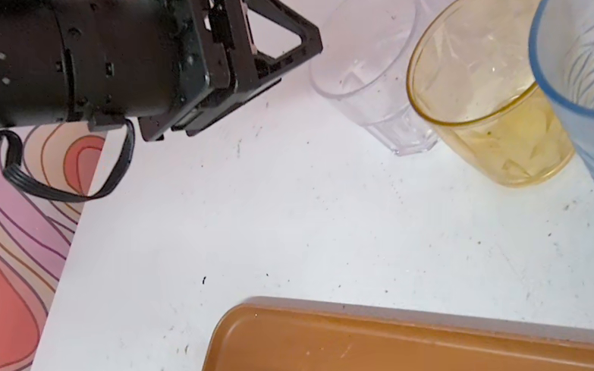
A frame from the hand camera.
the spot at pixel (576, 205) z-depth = 12 inches.
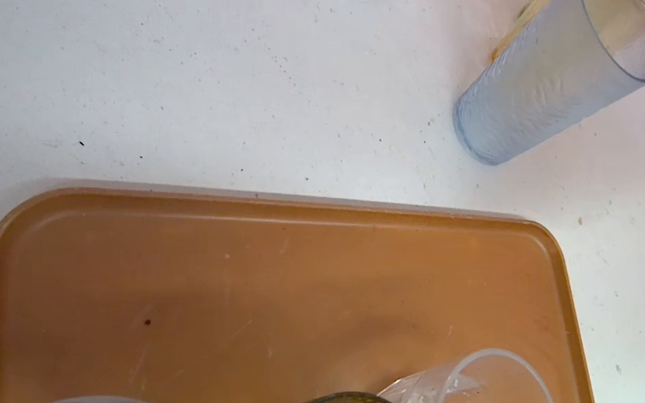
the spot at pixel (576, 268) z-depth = 16 inches.
